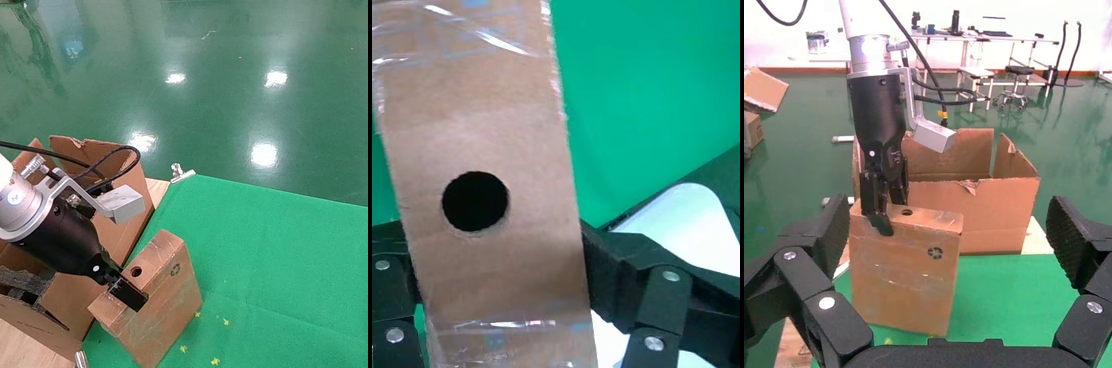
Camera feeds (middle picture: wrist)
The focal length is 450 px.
<question>How far does the camera sit from the point at (503, 154)?</question>
<answer>approximately 0.122 meters</answer>
<question>How far does the camera sit from the box seen at (475, 125)?</question>
<answer>approximately 0.119 meters</answer>
<question>How far does the camera sit from the point at (389, 24)?</question>
<answer>approximately 0.108 meters</answer>
<question>How far does the camera sit from the point at (517, 10)?</question>
<answer>approximately 0.116 meters</answer>
<question>How far does the camera sit from the point at (442, 283)?</question>
<answer>approximately 0.124 meters</answer>
<question>How far does the camera sit from the point at (569, 251)?</question>
<answer>approximately 0.134 meters</answer>
<question>distance the point at (389, 24) and the box seen at (475, 125)</question>
<answer>approximately 0.034 meters</answer>
<question>The point at (517, 10) is how far from the point at (569, 251)?</question>
<answer>approximately 0.069 meters</answer>
